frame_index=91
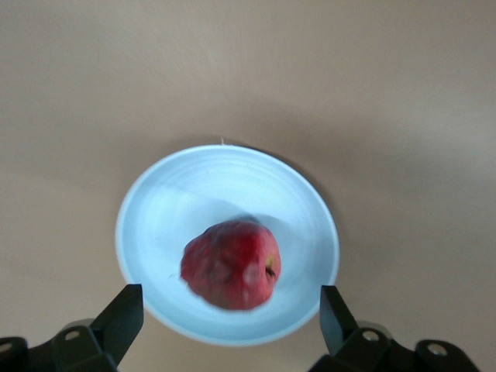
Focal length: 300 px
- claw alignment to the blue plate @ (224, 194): 1 cm left, 5 cm up.
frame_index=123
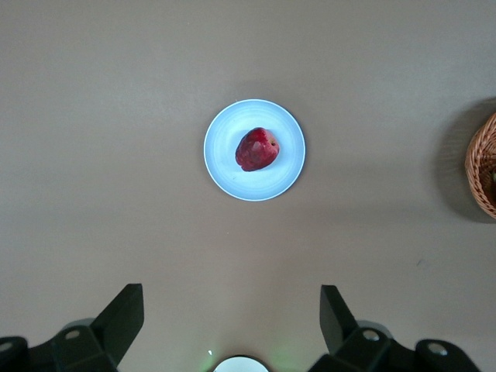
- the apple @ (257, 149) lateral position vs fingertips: 2 cm right.
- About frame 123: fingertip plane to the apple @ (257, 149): 38 cm.
